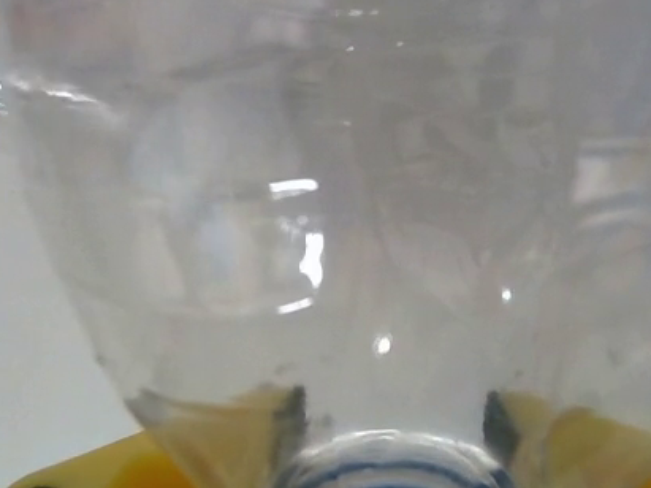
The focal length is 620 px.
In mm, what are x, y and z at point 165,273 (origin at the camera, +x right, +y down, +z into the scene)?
(-46, 8, 188)

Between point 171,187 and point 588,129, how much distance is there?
0.122 m

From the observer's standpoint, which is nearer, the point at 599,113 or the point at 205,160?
the point at 599,113

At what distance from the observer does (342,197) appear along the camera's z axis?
0.178 meters

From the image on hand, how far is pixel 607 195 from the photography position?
0.544ft

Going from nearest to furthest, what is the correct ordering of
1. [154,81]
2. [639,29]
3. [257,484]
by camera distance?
[257,484], [639,29], [154,81]

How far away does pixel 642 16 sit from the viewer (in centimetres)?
16.2

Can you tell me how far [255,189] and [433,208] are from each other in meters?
0.052

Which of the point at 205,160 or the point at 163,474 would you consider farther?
the point at 205,160

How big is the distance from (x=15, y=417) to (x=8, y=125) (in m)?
0.086

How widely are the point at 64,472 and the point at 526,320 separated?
0.129 metres

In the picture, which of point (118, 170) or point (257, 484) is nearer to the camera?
point (257, 484)

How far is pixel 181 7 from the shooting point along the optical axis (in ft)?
0.616

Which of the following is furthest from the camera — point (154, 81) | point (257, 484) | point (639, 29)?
point (154, 81)

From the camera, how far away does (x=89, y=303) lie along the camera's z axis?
0.625ft

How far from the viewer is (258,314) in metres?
0.183

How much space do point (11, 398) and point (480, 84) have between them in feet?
0.542

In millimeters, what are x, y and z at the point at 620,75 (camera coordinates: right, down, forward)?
(82, -47, 164)

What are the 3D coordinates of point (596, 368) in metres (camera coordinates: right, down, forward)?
(0.073, 0.033, 0.163)

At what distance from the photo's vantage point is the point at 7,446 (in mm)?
196

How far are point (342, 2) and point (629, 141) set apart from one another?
91mm

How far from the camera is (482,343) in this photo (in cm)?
16.9

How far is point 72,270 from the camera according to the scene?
0.191 m
